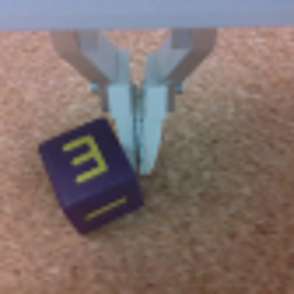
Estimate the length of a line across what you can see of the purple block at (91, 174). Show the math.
Real span: about 2.9 cm
Edge pixels: (58, 191), (124, 158)
Span in pixels = sqrt((124 - 58)^2 + (191 - 158)^2) = 74 px
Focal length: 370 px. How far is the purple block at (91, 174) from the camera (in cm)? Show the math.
Distance from the camera = focal length * real span / span in pixels = 370 * 2.9 / 74 = 14.5 cm
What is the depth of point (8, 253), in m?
0.178
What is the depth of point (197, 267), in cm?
16.9
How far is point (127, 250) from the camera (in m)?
0.175
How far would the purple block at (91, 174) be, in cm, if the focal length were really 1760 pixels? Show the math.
Distance from the camera = focal length * real span / span in pixels = 1760 * 2.9 / 74 = 69.0 cm
